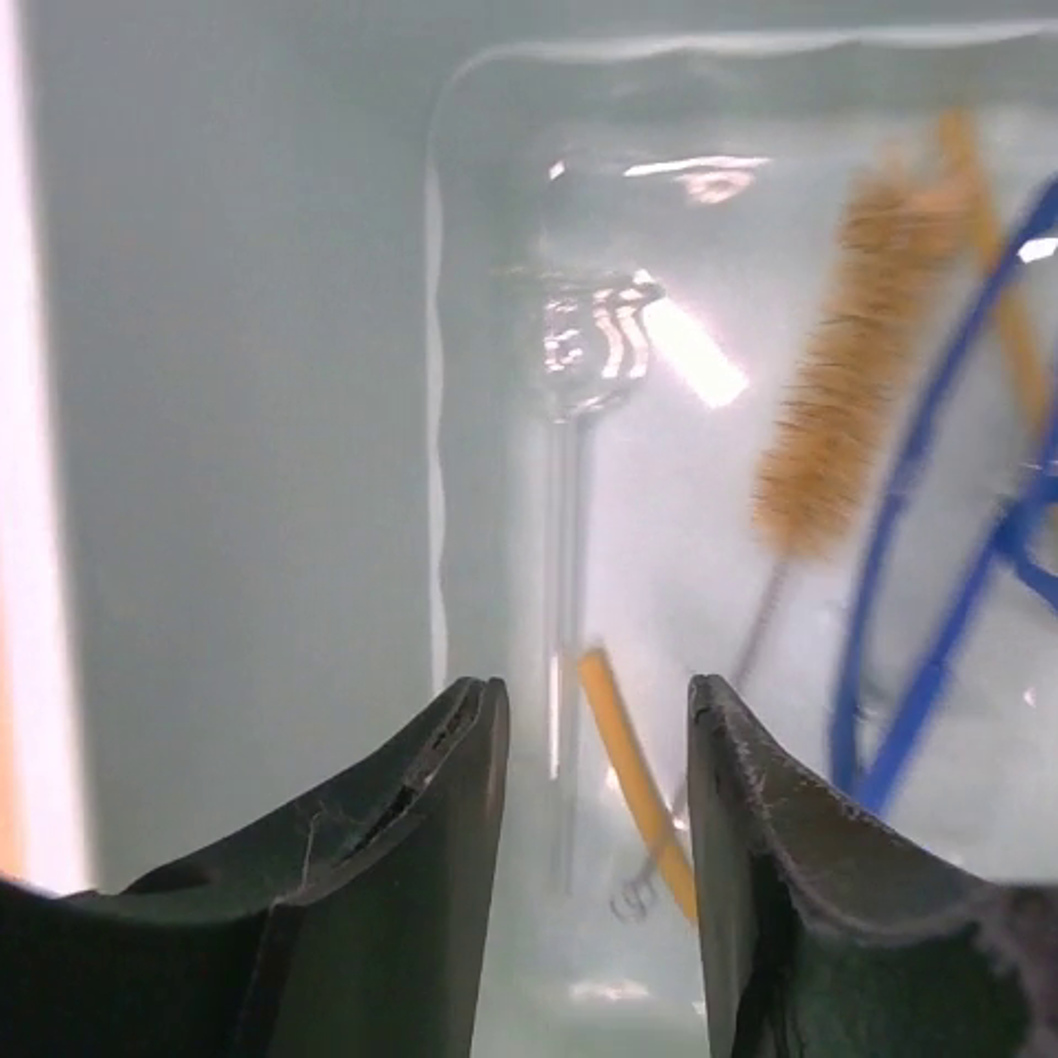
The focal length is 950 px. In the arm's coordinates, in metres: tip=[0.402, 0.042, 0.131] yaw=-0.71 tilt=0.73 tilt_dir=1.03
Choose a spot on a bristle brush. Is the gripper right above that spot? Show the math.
Bristle brush: pixel (845, 386)
Where the gripper would land: (669, 592)
Gap right in the image: about 0.043 m
Gap up in the image: about 0.053 m
Image right, in the arm's axes = (cos(yaw), sin(yaw)) = (cos(-0.71), sin(-0.71)) = (0.758, -0.652)
Image up, in the arm's axes = (-sin(yaw), cos(yaw)) = (0.652, 0.758)
Move = gap right * image right + gap up * image up = 0.043 * (0.758, -0.652) + 0.053 * (0.652, 0.758) = (0.067, 0.012) m
Goal = tip + move = (0.402, 0.042) + (0.067, 0.012) = (0.469, 0.054) m
Length of the move = sqrt(0.067^2 + 0.012^2) = 0.068 m
Lined up (within 0.02 m)? 0.068 >= 0.02, so no
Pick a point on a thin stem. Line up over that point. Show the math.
Thin stem: pixel (565, 552)
Where the gripper would land: (669, 592)
Gap right in the image: about -0.028 m
Gap up in the image: about 0.009 m
Image right, in the arm's axes = (cos(yaw), sin(yaw)) = (cos(-0.71), sin(-0.71)) = (0.758, -0.652)
Image up, in the arm's axes = (-sin(yaw), cos(yaw)) = (0.652, 0.758)
Move = gap right * image right + gap up * image up = -0.028 * (0.758, -0.652) + 0.009 * (0.652, 0.758) = (-0.015, 0.025) m
Goal = tip + move = (0.402, 0.042) + (-0.015, 0.025) = (0.387, 0.067) m
Length of the move = sqrt((-0.015)^2 + 0.025^2) = 0.029 m
Lined up to begin with (within 0.02 m)? 0.029 >= 0.02, so no
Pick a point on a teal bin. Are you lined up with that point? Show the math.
Teal bin: pixel (225, 331)
Where the gripper would land: (669, 592)
Gap right in the image: about -0.059 m
Gap up in the image: about 0.056 m
Image right, in the arm's axes = (cos(yaw), sin(yaw)) = (cos(-0.71), sin(-0.71)) = (0.758, -0.652)
Image up, in the arm's axes = (-sin(yaw), cos(yaw)) = (0.652, 0.758)
Move = gap right * image right + gap up * image up = -0.059 * (0.758, -0.652) + 0.056 * (0.652, 0.758) = (-0.008, 0.081) m
Goal = tip + move = (0.402, 0.042) + (-0.008, 0.081) = (0.394, 0.123) m
Length of the move = sqrt((-0.008)^2 + 0.081^2) = 0.081 m
Lined up (within 0.02 m)? 0.081 >= 0.02, so no
